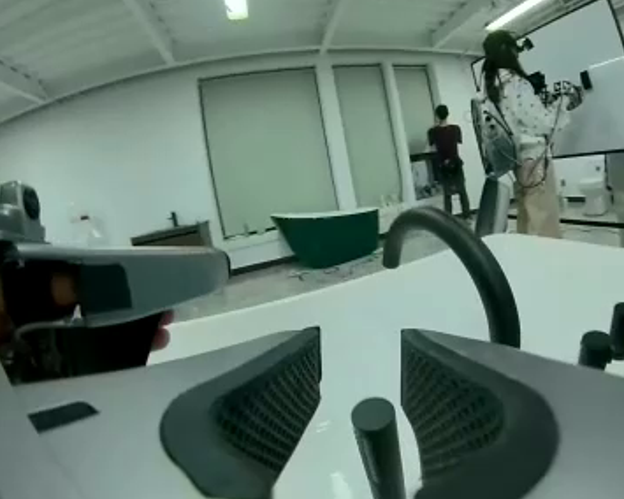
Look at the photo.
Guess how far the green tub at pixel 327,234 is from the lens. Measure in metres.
3.55m

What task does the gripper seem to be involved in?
Working at a bathroom fixture

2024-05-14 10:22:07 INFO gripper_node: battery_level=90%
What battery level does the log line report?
The log line reports a battery level of 90%.

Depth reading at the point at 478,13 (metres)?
2.44m

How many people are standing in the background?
Two people

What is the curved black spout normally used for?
It is normally used to pour water into a basin or tub.

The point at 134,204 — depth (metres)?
3.86m

